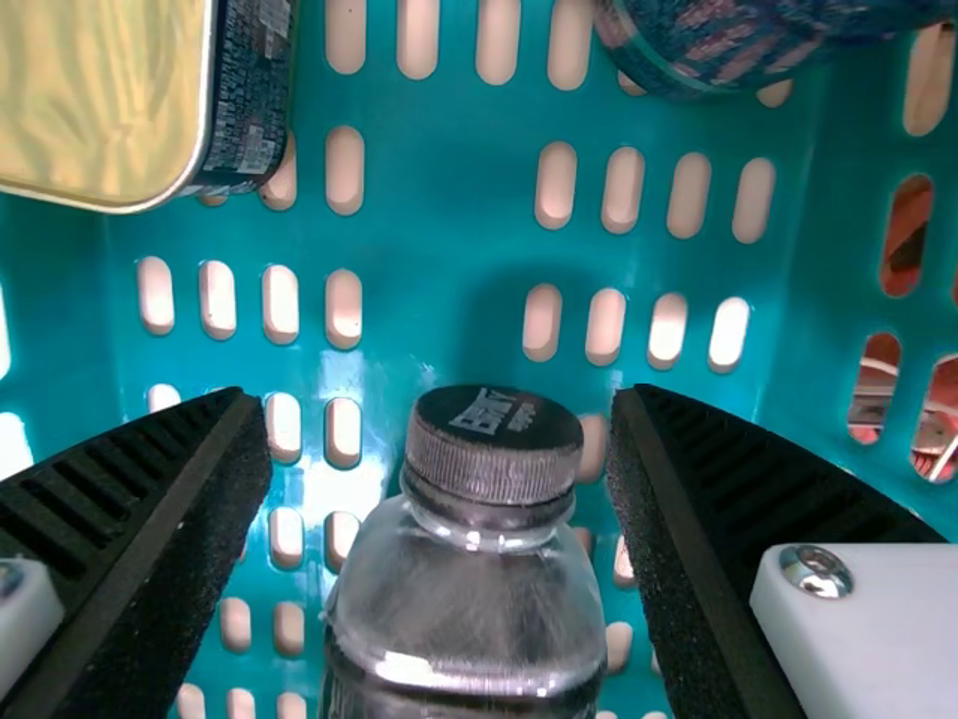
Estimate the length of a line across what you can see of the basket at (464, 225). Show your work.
Actual size ≈ 20.6 cm
Edge pixels: (11, 359), (936, 359)
Size in the image = 936 - 11 = 925 px
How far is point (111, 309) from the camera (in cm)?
16.2
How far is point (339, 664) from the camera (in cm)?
12.1
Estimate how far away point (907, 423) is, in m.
0.122
